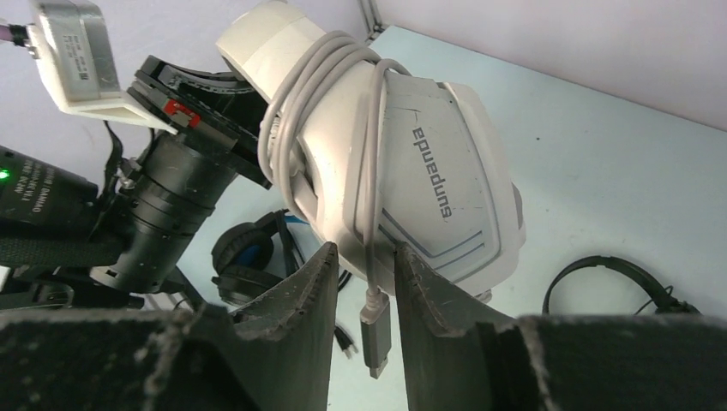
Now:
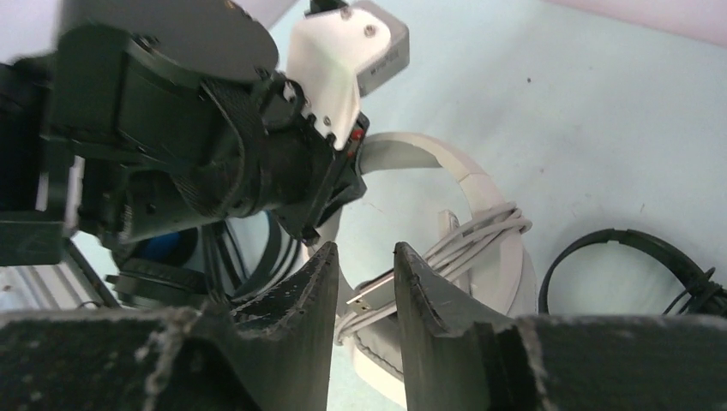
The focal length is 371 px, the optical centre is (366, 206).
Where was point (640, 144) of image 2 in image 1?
[623, 192]
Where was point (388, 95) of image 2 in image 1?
hidden
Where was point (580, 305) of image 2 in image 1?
[574, 313]
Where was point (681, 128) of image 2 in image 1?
[655, 181]
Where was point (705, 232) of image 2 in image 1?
[670, 261]
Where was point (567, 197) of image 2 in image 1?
[566, 231]
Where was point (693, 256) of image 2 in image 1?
[658, 277]
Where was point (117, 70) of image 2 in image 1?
moved
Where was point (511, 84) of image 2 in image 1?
[524, 141]
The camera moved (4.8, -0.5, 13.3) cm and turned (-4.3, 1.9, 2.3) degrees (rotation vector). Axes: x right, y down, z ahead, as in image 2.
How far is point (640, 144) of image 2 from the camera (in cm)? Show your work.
In image 1: (623, 192)
Lens distortion: small
Corrected for the turn = (623, 192) rotated by (4.3, -1.9, -2.3) degrees = (606, 155)
Shift in x = 606 - 640 = -34 px
Pixels from centre = 606 - 366 = 240 px
Depth = (focal length * move right - pixels from centre * move ahead) / shift = (371 * 4.8 - 240 * 13.3) / (-34) = (1780.8 - 3192) / (-34) = -1411.2 / (-34) = 41.5 cm
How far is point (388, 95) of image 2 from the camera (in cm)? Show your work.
In image 1: hidden, so can't triangulate
Depth by eye: about 52.8 cm
